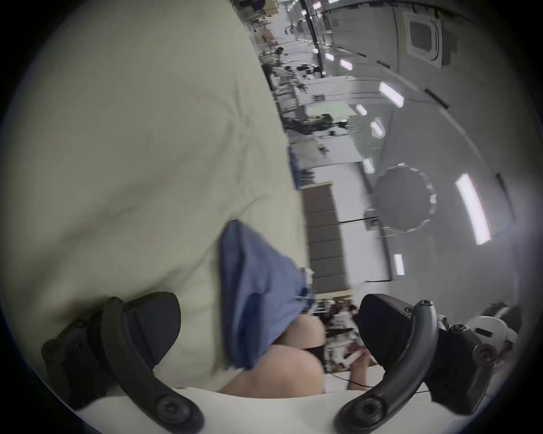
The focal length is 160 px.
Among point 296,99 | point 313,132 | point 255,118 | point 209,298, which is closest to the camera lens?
point 209,298

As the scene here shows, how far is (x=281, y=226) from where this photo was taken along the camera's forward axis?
1.525 feet

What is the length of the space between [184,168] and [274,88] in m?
4.339

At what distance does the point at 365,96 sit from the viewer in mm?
4473

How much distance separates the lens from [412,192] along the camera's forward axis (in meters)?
1.402

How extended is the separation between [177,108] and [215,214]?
0.352 ft

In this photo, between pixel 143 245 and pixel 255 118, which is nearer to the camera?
pixel 143 245

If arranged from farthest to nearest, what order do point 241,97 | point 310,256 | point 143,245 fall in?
point 310,256, point 241,97, point 143,245

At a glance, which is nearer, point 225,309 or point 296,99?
point 225,309

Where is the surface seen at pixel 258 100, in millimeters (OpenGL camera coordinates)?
(-41, 369, -419)

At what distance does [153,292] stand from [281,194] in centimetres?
50.5

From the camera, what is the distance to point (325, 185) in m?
1.713

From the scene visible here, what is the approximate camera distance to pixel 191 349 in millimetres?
82

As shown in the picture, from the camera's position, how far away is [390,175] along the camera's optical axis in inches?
63.63

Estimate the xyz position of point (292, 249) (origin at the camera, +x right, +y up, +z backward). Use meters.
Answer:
(0.080, -0.125, -0.619)

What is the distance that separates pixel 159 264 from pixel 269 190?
0.329 m

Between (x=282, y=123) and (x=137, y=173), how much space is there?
9.814 feet

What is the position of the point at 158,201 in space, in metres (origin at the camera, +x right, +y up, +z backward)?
(-0.072, 0.010, -0.086)

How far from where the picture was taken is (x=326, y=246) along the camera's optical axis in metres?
1.440

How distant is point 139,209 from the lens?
0.071 meters

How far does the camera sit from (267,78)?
2.817m

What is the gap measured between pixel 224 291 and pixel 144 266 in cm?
9.0

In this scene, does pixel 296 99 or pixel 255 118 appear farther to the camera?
pixel 296 99
